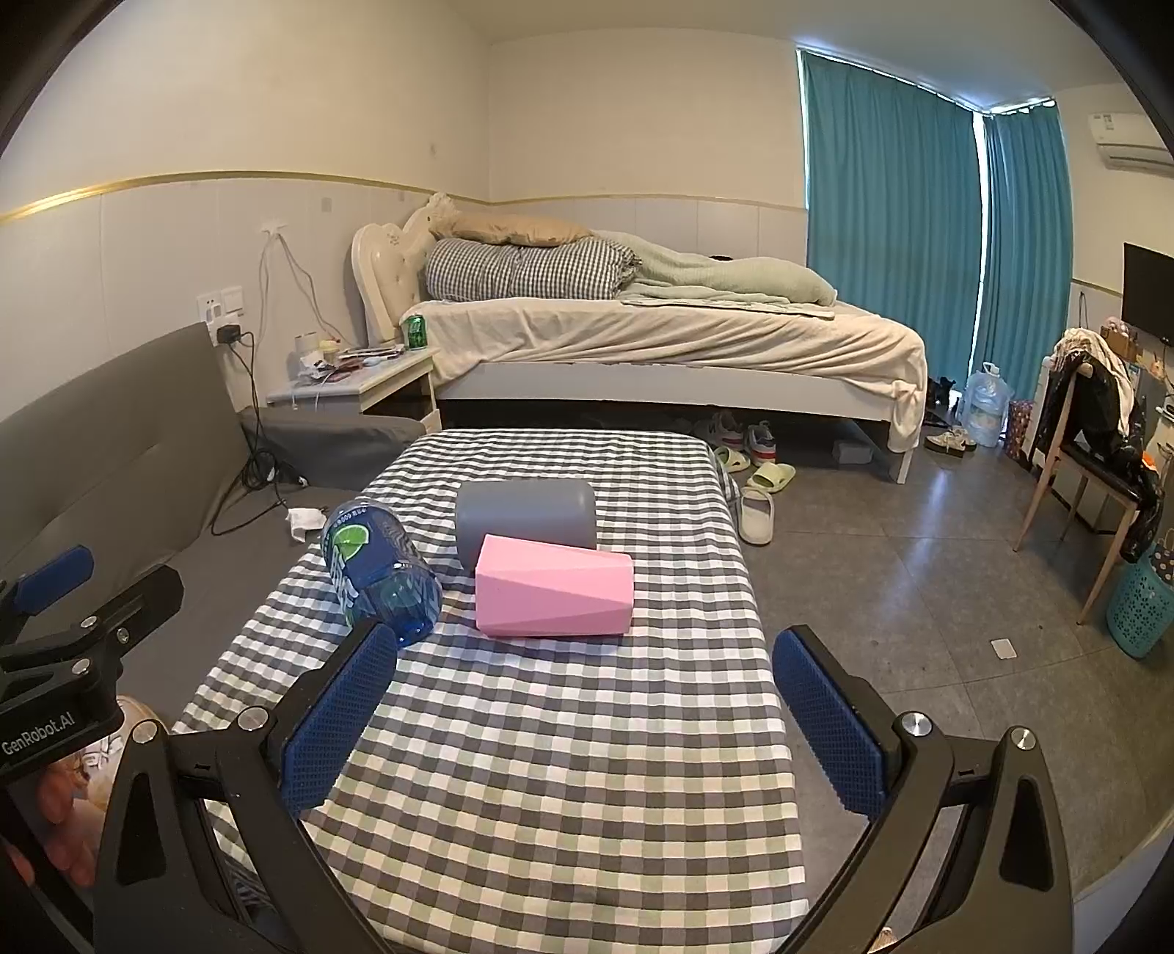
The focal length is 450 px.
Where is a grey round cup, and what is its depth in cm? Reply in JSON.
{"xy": [525, 517], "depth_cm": 31.9}
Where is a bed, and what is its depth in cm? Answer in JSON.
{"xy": [660, 344], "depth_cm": 144.6}
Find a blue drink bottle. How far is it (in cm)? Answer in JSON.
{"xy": [382, 579], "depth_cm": 25.5}
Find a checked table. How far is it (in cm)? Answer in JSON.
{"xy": [557, 770], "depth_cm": 20.5}
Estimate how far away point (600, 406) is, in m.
1.771
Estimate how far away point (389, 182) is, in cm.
150.4
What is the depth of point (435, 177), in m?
1.856
